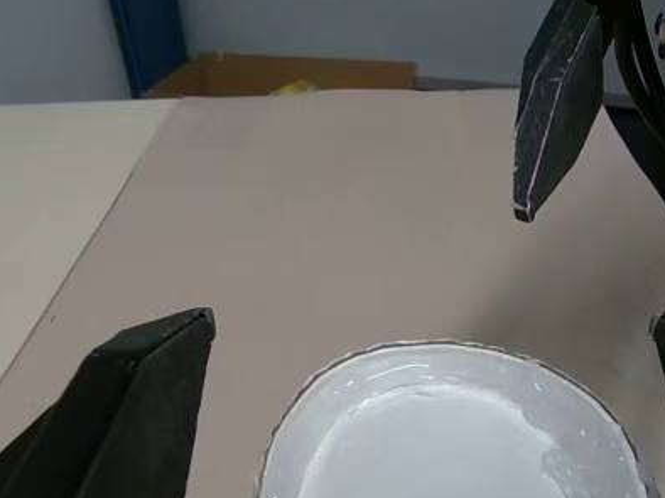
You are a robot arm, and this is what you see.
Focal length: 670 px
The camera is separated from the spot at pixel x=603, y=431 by 8 cm.
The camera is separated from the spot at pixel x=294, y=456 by 8 cm.
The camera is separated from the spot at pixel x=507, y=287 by 37 cm.
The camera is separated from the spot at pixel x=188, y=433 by 9 cm.
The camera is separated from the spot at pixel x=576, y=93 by 14 cm.
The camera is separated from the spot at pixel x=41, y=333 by 37 cm.
